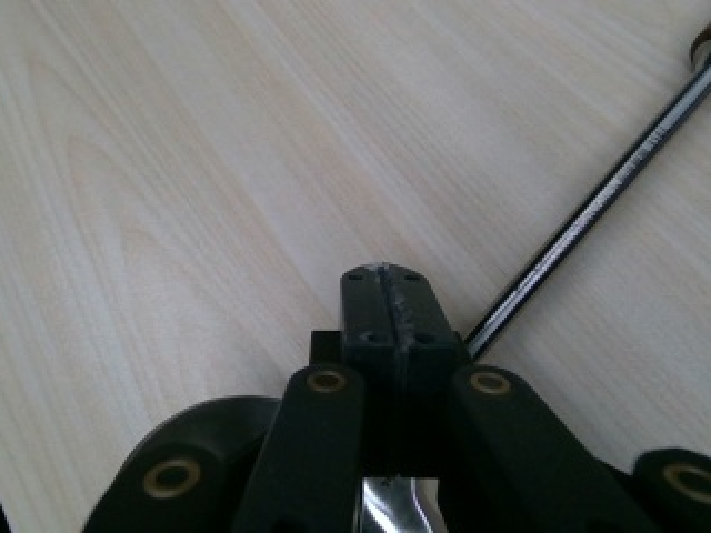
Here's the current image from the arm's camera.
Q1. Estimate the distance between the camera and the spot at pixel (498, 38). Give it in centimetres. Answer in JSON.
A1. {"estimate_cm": 14.7}

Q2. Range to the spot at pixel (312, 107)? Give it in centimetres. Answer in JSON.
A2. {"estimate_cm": 15.0}

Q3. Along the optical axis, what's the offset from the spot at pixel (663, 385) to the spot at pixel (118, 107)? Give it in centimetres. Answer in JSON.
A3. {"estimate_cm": 4.3}

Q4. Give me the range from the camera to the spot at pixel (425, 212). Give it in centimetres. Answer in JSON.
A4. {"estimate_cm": 13.6}

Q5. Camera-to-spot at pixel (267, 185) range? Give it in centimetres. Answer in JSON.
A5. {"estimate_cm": 14.5}

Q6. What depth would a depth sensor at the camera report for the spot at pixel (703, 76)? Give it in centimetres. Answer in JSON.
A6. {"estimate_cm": 12.8}

